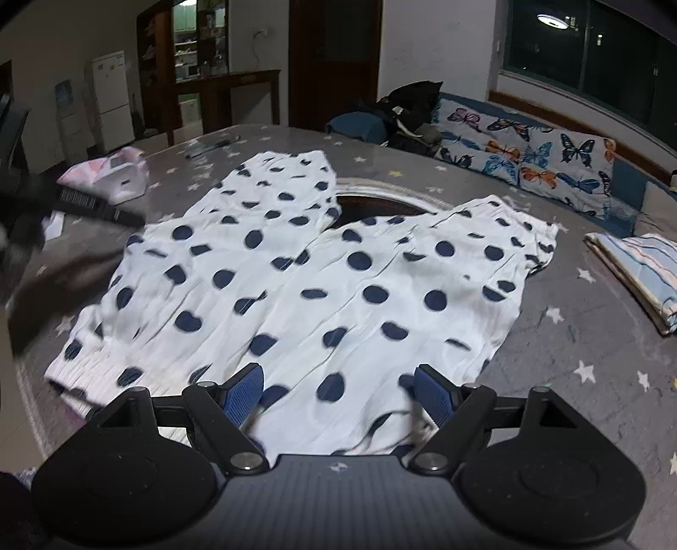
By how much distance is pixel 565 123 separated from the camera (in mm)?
1423

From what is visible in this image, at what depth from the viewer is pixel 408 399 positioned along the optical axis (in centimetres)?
17.6

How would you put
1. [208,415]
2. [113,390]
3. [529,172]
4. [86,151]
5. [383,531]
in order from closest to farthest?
1. [383,531]
2. [208,415]
3. [113,390]
4. [529,172]
5. [86,151]

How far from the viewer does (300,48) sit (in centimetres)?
198.4

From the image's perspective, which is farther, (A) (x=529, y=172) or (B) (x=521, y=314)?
(A) (x=529, y=172)

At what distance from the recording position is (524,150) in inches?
54.61

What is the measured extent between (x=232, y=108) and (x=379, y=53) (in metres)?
1.677

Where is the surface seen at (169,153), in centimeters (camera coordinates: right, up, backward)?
(-36.5, 29.9, -55.8)

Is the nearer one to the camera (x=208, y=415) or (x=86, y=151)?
(x=208, y=415)

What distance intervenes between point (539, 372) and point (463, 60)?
6.787 feet

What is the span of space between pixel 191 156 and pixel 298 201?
1.091 feet

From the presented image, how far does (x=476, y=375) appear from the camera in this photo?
0.199 meters

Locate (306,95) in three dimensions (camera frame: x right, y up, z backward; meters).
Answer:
(-0.276, 1.683, -2.306)

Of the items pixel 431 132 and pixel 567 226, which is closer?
pixel 567 226

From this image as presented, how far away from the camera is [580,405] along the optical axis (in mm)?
179

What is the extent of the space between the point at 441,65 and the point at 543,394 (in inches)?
86.00

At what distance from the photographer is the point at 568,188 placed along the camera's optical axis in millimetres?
1297

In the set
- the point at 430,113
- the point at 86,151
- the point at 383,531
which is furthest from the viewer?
the point at 86,151

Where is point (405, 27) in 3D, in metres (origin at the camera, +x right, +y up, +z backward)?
(0.433, 1.749, -1.494)

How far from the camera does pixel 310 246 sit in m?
0.292

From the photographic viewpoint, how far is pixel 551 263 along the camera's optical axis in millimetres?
314

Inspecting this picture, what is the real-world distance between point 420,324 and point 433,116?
1.818 metres

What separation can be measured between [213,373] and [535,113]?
2.252 m
